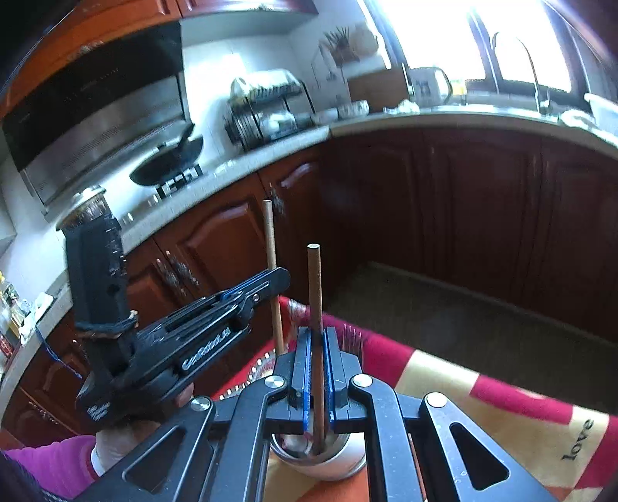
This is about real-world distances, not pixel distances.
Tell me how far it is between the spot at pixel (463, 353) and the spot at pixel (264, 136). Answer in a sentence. Measured in 3D, the distance from the spot at pixel (463, 353) to the spot at pixel (264, 136) is 129.4 cm.
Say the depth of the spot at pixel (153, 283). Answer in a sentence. The camera is separated from the spot at pixel (153, 283) by 59.4 cm.
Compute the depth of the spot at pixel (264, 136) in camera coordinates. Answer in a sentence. Looking through the camera, the spot at pixel (264, 136) is about 102.4 cm away.
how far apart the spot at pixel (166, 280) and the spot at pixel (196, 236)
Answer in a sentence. From the spot at pixel (166, 280) to the spot at pixel (196, 236) it is 16.0 cm.
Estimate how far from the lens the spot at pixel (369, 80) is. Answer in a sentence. The distance between the lens and the spot at pixel (369, 80) is 101.0 cm.
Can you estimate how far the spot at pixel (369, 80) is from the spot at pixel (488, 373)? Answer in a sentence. Taking depth into account, the spot at pixel (488, 373) and the spot at pixel (369, 80) are 154.6 cm apart.
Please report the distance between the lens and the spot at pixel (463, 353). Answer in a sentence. The range from the camera to the spot at pixel (463, 353) is 72.3 cm.
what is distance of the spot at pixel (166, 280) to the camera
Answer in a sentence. The spot at pixel (166, 280) has a depth from the camera of 62.1 cm.
